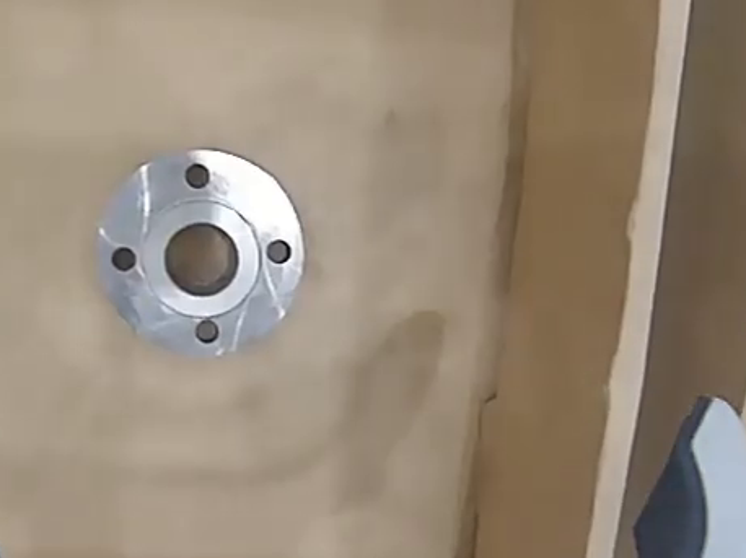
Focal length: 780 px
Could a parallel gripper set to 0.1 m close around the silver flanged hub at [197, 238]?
Yes
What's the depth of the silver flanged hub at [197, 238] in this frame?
20.8 cm
